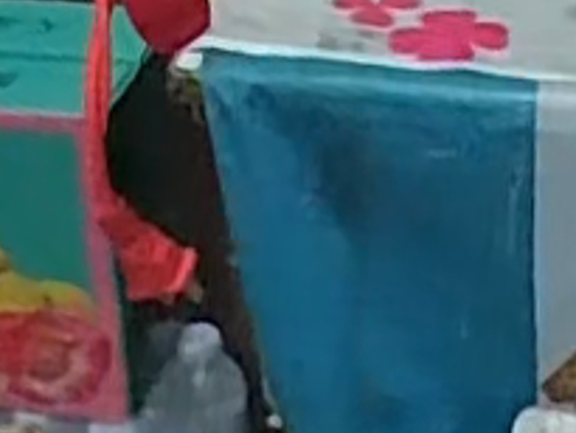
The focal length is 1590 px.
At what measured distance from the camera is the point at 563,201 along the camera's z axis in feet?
2.74

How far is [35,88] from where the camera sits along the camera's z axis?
0.98 m

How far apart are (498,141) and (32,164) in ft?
1.02

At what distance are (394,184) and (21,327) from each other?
0.32 meters

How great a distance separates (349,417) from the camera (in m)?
0.96

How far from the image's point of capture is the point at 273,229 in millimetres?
891

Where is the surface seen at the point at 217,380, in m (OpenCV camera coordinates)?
(-0.051, 0.120, 1.166)

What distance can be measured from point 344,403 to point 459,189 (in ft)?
0.57

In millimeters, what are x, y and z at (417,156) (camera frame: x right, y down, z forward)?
(69, -32, 841)

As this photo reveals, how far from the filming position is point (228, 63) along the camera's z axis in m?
0.85

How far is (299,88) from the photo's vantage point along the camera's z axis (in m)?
0.83

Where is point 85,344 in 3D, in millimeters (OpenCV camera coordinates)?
(-132, 83, 1045)

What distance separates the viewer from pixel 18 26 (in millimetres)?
1041

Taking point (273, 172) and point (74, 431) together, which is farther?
point (74, 431)

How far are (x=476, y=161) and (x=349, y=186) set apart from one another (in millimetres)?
72

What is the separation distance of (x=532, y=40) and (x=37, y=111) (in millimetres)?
310

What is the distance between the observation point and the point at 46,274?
1.03 m

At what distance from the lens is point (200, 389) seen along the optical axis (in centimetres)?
115.6

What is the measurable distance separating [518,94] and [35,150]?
12.53 inches
